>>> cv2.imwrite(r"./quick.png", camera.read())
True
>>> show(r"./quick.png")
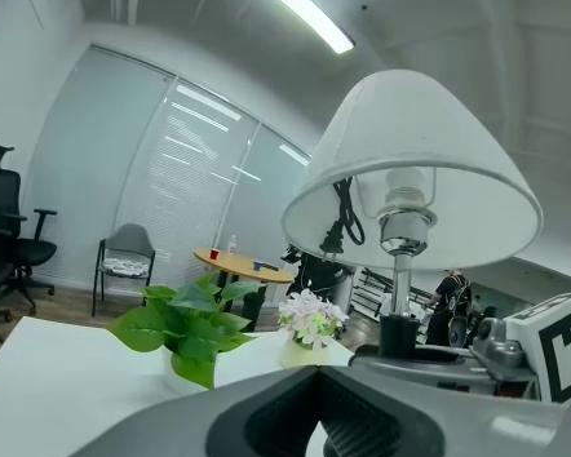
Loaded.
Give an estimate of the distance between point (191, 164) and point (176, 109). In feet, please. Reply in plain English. Straight-line distance, point (191, 164) to point (176, 109): 2.0 ft.
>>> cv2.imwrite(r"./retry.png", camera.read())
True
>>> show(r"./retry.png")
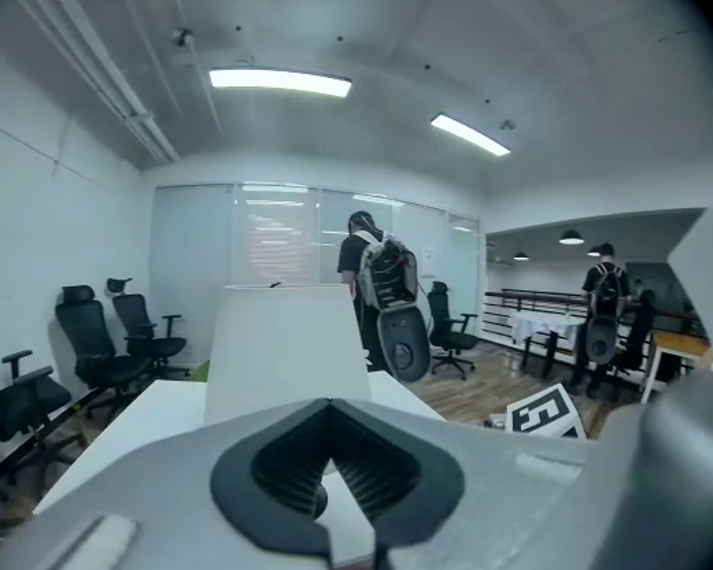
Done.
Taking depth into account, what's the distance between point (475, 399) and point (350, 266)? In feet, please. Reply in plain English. The direct distance between point (475, 399) and point (350, 266) works out to 5.9 ft.
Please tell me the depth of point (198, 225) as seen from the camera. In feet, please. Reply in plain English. The z-distance from the camera to point (198, 225) is 6.5 ft.
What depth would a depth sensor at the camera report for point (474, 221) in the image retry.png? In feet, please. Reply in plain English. Point (474, 221) in the image retry.png appears at a camera distance of 11.4 ft.
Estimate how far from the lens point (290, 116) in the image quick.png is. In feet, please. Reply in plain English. By my estimate, point (290, 116) in the image quick.png is 8.2 ft from the camera.
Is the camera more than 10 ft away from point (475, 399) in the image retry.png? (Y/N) N
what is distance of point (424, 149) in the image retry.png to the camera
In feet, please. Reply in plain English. From the lens, point (424, 149) in the image retry.png is about 9.7 ft away.
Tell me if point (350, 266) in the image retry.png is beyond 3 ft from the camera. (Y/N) Y
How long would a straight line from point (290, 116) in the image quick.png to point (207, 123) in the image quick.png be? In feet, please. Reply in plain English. The estimated distance from point (207, 123) in the image quick.png to point (290, 116) in the image quick.png is 3.4 ft.
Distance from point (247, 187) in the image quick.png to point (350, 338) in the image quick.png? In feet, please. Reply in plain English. The distance of point (350, 338) in the image quick.png from point (247, 187) in the image quick.png is about 7.9 ft.
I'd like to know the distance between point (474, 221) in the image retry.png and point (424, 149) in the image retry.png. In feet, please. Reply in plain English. Point (474, 221) in the image retry.png and point (424, 149) in the image retry.png are 4.9 ft apart.
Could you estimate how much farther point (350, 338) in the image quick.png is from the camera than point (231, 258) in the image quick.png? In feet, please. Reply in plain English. The camera's distance to point (350, 338) in the image quick.png is greater than its distance to point (231, 258) in the image quick.png by 1.8 ft.
